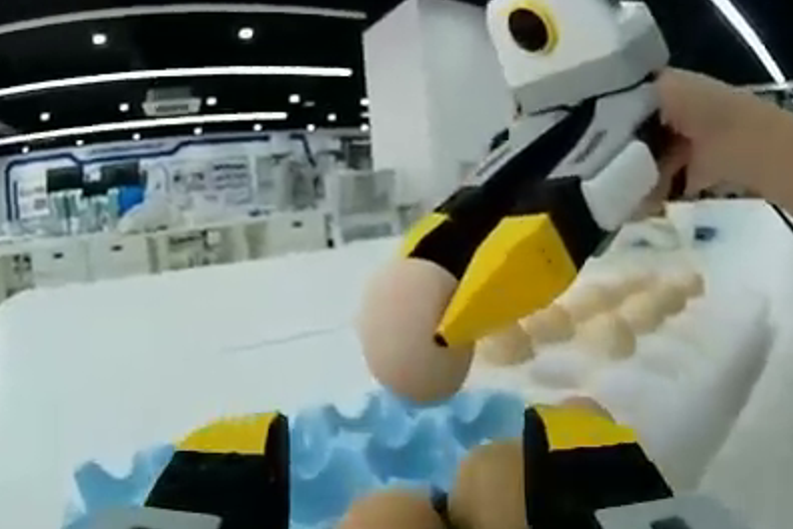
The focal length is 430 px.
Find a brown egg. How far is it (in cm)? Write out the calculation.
Position in the image: (409, 293)
Edge pixels: (395, 260), (431, 402)
Size in pixels = sqrt((431 - 395)^2 + (402 - 260)^2) = 146 px
Actual size ≈ 5.2 cm
Depth = focal length * actual size / size in pixels = 430 * 5.2 / 146 = 15.3 cm
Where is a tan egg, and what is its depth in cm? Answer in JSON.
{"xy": [605, 335], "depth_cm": 25.6}
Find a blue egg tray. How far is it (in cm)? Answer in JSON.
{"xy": [391, 443], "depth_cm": 19.5}
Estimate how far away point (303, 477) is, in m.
0.163
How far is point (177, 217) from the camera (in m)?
2.740
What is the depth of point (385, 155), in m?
4.111
